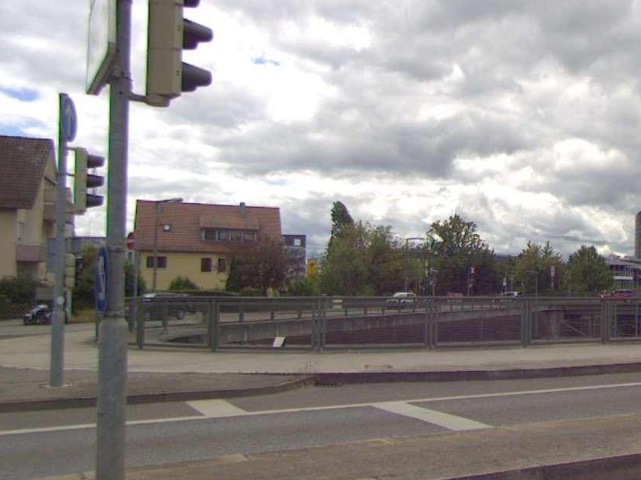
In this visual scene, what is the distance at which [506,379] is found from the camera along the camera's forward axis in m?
11.9

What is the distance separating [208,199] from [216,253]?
669cm

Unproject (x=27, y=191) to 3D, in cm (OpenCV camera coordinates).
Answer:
(-1702, -269, 5004)

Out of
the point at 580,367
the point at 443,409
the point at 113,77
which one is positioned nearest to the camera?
the point at 113,77

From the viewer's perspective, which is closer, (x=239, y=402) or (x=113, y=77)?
(x=113, y=77)

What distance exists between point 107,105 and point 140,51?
1.26 feet

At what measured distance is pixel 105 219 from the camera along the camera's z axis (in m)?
4.84

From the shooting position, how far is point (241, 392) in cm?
1089

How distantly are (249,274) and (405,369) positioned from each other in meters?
51.0

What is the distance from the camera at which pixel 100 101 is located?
15.8ft

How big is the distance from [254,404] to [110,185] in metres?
5.69

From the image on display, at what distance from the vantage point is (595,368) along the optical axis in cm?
1329

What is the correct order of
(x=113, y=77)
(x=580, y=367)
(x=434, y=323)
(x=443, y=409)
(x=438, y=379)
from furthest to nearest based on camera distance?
(x=434, y=323) → (x=580, y=367) → (x=438, y=379) → (x=443, y=409) → (x=113, y=77)

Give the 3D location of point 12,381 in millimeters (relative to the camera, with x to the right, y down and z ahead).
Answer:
(-4104, 1888, 11383)

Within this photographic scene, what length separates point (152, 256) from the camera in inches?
3055

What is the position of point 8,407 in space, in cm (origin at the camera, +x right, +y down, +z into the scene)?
(-370, 199, 1012)

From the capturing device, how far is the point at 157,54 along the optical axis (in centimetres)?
494

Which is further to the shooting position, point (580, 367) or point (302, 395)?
point (580, 367)

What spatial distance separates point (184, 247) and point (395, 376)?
66.9m

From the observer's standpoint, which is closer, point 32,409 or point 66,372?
point 32,409

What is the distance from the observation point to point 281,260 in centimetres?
6295

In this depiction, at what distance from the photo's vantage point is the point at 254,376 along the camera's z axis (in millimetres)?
11787

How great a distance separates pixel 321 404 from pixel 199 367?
3.91 m
